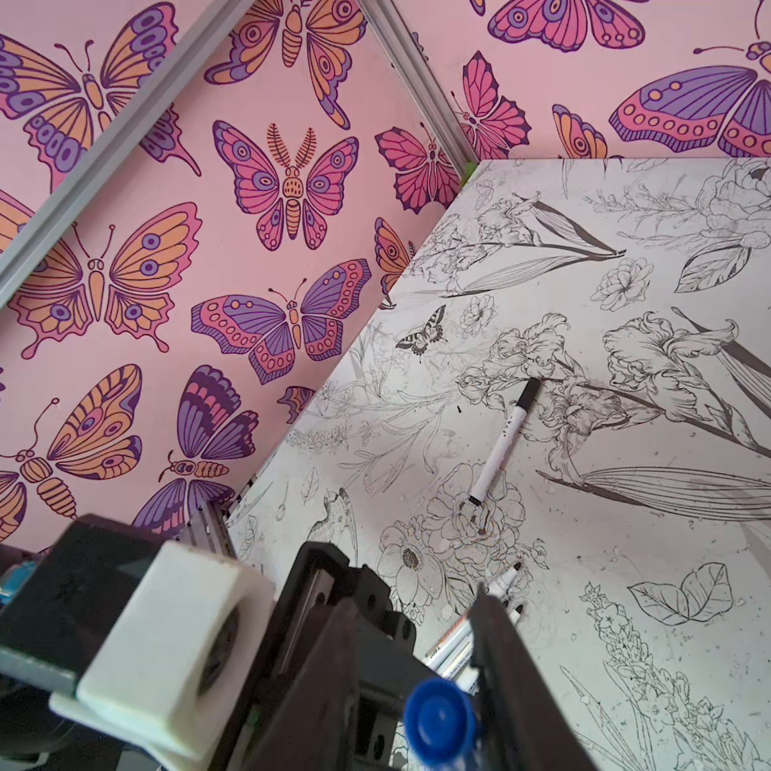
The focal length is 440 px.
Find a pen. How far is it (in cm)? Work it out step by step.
Position in the image: (525, 399)
Endpoints: (473, 503), (537, 379)
Span in pixels = √((537 − 473)² + (503 − 379)²) = 140 px
Actual span ≈ 13.8 cm
Depth = focal length × actual span / span in pixels = 440 × 13.8 / 140 = 43.4 cm
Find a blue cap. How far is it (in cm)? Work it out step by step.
Position in the image: (440, 718)
Endpoints: (405, 731), (473, 710)
Span in pixels = √((473 − 405)² + (731 − 710)²) = 71 px
Actual span ≈ 1.2 cm
Depth = focal length × actual span / span in pixels = 440 × 1.2 / 71 = 7.4 cm
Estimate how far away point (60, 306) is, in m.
0.545
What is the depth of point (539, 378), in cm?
46.5
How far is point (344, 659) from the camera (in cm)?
7.6
